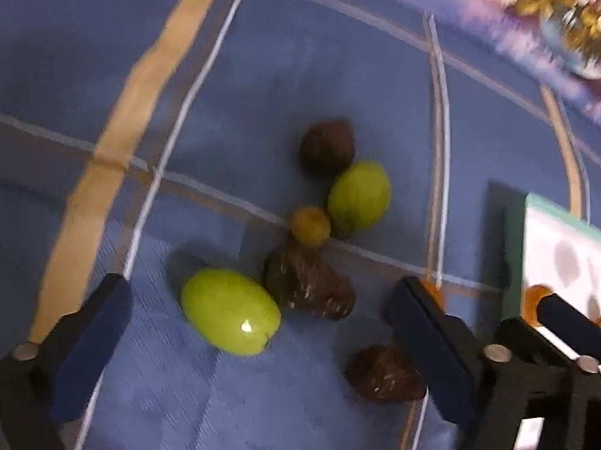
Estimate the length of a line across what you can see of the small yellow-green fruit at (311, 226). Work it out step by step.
Real size ≈ 2.3 cm
Endpoints: (290, 226), (330, 226)
Size in the image = 330 - 290 = 40 px
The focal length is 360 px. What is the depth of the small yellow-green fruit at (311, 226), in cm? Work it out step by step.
Distance from the camera = focal length * real size / size in the image = 360 * 2.3 / 40 = 20.7 cm
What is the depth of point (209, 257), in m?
0.194
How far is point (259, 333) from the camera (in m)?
0.157
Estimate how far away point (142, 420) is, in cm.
14.9
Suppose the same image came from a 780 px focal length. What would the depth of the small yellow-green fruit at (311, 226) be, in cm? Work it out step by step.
Distance from the camera = focal length * real size / size in the image = 780 * 2.3 / 40 = 44.8 cm
